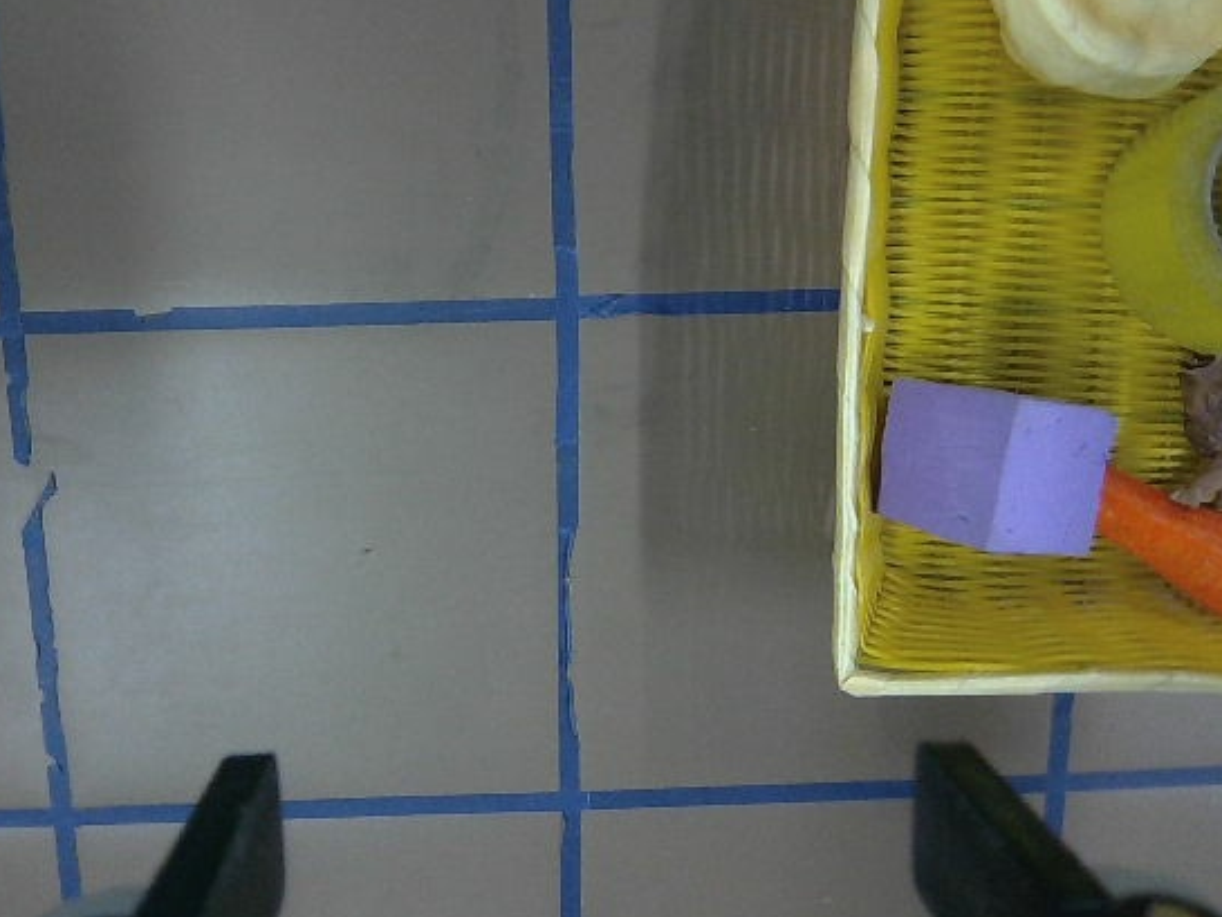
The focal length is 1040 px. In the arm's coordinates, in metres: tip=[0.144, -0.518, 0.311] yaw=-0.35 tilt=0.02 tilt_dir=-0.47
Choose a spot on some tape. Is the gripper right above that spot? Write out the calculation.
Tape: pixel (1164, 247)
Spot straight below the gripper: (530, 445)
Error right in the image ≈ 0.245 m
Error up in the image ≈ 0.080 m
Image right, in the arm's axes = (cos(yaw), sin(yaw)) = (cos(-0.35), sin(-0.35)) = (0.939, -0.343)
Image up, in the arm's axes = (-sin(yaw), cos(yaw)) = (0.343, 0.939)
Move = error right × image right + error up × image up = 0.245 × (0.939, -0.343) + 0.080 × (0.343, 0.939) = (0.257, -0.009) m
Target = tip + move = (0.144, -0.518) + (0.257, -0.009) = (0.401, -0.527) m
Distance to move = √(0.257² + (-0.009)²) = 0.257 m
Lined up (within 0.02 m)? 0.257 ≥ 0.02, so no
